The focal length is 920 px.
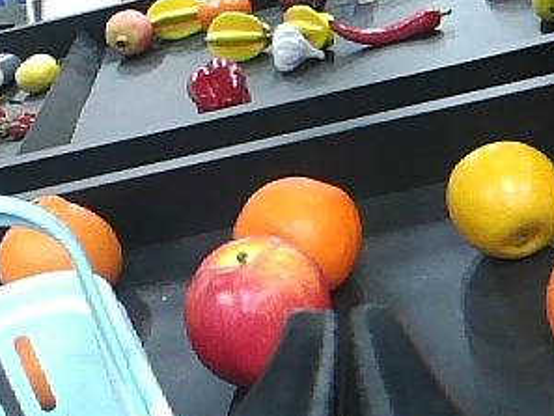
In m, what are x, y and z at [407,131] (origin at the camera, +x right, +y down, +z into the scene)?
(0.114, -0.067, 0.807)

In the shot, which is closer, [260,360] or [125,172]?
[260,360]

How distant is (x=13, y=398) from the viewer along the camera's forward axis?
50.8 cm

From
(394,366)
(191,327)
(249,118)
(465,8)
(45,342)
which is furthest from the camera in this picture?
(465,8)

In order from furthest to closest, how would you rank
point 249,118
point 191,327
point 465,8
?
point 465,8, point 249,118, point 191,327

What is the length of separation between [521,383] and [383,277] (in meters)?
0.175

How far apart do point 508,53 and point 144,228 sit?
15.07 inches

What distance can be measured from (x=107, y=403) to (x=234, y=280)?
0.126m

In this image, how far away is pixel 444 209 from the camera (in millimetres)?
779

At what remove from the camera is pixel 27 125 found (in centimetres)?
130.8

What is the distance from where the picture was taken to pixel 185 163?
33.34 inches

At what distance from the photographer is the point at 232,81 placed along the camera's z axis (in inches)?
42.81

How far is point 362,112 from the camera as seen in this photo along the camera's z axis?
915 mm

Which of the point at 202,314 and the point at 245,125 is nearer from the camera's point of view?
the point at 202,314

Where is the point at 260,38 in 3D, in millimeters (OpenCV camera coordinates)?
(-25, -241, 1314)

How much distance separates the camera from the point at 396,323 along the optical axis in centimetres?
11.0

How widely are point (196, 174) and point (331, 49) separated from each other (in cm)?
49.5

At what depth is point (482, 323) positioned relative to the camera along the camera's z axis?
619 mm

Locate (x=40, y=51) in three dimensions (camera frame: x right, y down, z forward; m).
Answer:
(-0.415, -0.276, 1.653)

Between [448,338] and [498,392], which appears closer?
[498,392]

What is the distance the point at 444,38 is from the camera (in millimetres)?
1193

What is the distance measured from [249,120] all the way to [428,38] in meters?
0.388

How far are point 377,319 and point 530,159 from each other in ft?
1.844
